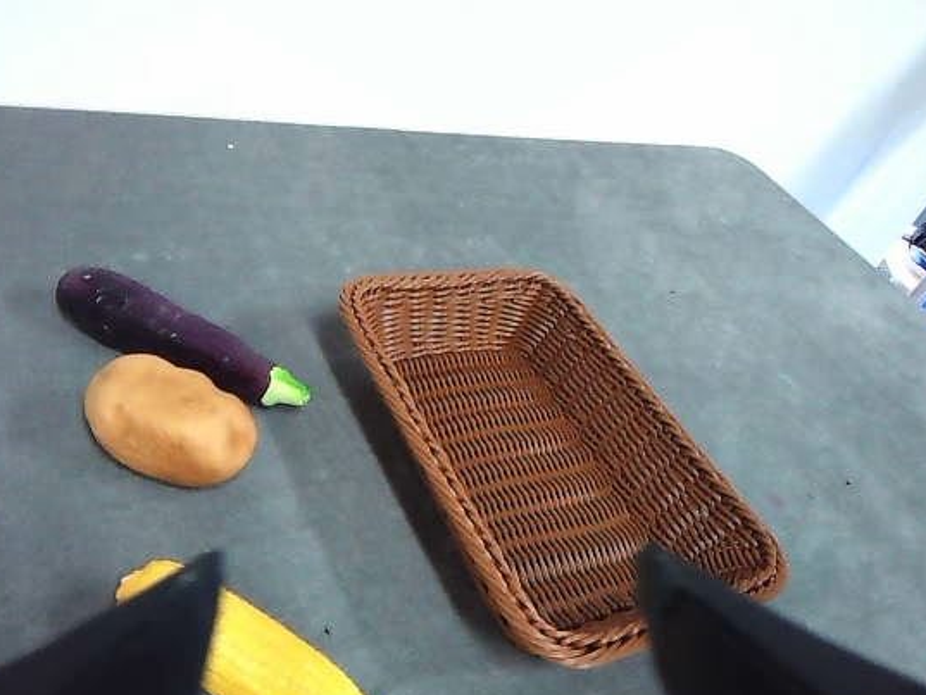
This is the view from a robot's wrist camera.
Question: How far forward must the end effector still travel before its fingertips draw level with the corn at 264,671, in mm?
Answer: That'd be 174 millimeters.

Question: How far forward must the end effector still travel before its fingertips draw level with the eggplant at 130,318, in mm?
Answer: That'd be 363 millimeters.

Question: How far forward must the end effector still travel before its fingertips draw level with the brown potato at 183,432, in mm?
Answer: That'd be 270 millimeters.

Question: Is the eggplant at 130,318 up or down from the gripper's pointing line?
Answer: The gripper should go down.

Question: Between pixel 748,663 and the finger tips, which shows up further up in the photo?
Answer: The finger tips are further up in the photo.

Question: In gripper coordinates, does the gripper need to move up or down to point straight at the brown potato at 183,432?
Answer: It's down in the gripper's frame.

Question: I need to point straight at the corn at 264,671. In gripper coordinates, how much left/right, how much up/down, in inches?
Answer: The gripper should go 2.9 inches to the left and 6.3 inches down.

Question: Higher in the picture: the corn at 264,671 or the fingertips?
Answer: The fingertips are higher in the picture.

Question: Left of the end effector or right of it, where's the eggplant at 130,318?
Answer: Left!

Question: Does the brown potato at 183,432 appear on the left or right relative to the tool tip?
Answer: Left, I think.

